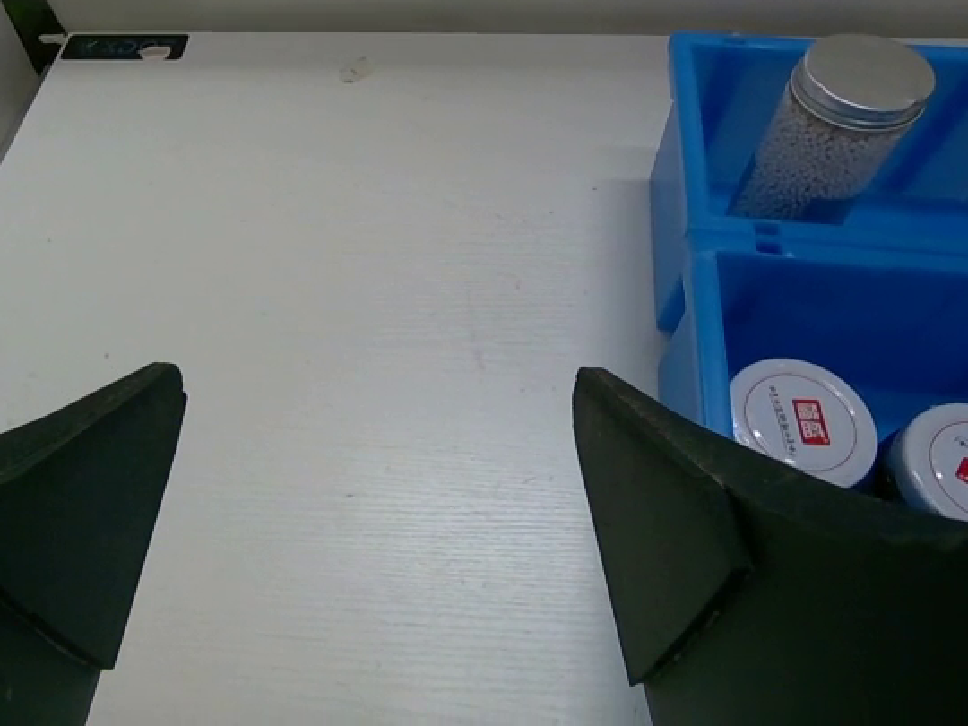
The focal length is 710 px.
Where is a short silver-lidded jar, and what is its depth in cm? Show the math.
Position in the image: (855, 90)
Edges: (779, 108), (883, 161)
Apparent span = sqrt((883 - 779)**2 + (161 - 108)**2) = 117 px
Physical span ~ 5.5 cm
Distance from the camera = focal length * physical span / apparent span = 710 * 5.5 / 117 = 33.4 cm
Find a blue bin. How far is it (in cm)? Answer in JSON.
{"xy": [924, 205], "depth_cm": 46.9}
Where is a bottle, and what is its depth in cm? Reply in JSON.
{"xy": [796, 413], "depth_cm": 29.5}
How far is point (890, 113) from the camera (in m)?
0.317
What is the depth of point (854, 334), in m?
0.365
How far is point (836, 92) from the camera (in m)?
0.324
